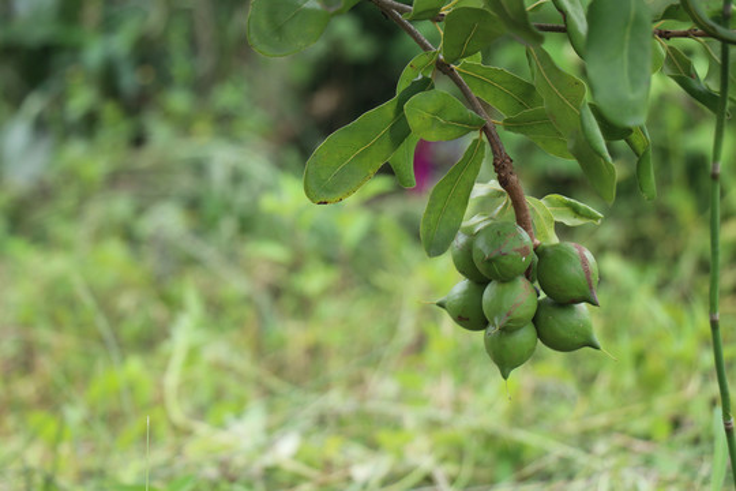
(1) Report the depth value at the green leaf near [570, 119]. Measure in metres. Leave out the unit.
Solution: 0.536
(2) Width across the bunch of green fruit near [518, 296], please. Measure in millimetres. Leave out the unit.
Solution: 88
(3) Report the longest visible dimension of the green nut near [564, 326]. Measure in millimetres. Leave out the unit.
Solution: 37
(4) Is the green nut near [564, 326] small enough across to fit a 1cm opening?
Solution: No.
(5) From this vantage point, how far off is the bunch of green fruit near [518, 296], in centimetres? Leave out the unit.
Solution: 55.4
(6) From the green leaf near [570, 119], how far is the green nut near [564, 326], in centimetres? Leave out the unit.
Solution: 11.0
